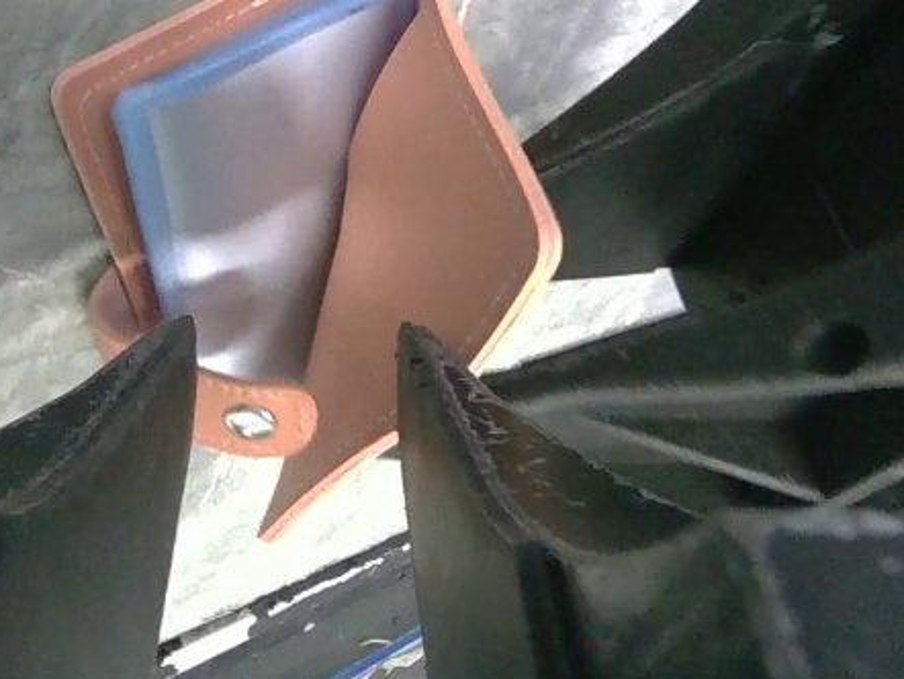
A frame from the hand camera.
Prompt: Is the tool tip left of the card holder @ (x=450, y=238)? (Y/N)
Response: Y

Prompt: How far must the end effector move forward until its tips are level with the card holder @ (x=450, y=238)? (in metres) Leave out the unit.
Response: 0.017

